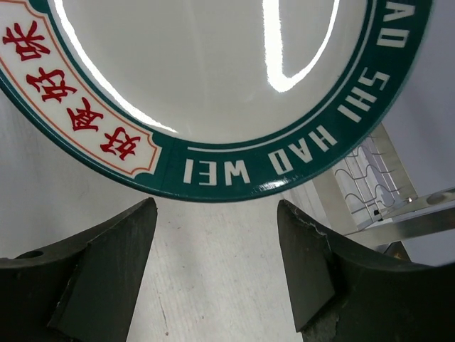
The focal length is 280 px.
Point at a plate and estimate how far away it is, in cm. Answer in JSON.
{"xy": [190, 100], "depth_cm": 13.3}
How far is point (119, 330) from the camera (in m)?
0.10
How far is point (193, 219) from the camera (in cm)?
27.0
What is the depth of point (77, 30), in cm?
11.5
